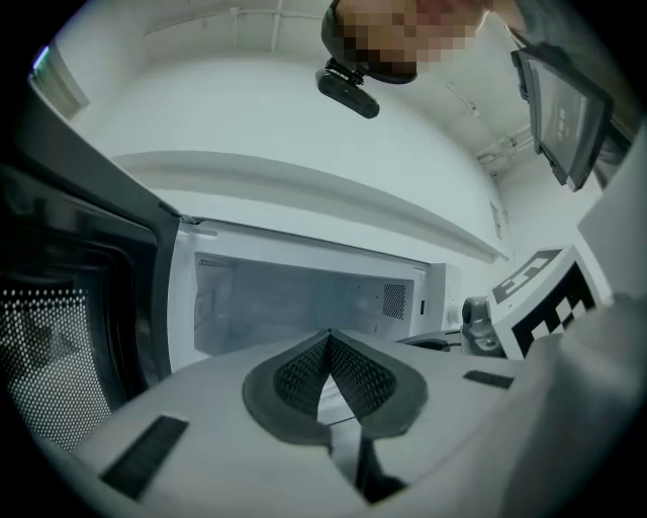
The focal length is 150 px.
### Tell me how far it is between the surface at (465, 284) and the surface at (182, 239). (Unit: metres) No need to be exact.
1.80

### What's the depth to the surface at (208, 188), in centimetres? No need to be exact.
61

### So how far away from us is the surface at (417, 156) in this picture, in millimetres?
890

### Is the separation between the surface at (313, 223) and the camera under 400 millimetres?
no

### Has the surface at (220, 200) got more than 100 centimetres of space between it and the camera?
no

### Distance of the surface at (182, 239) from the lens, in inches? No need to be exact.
4

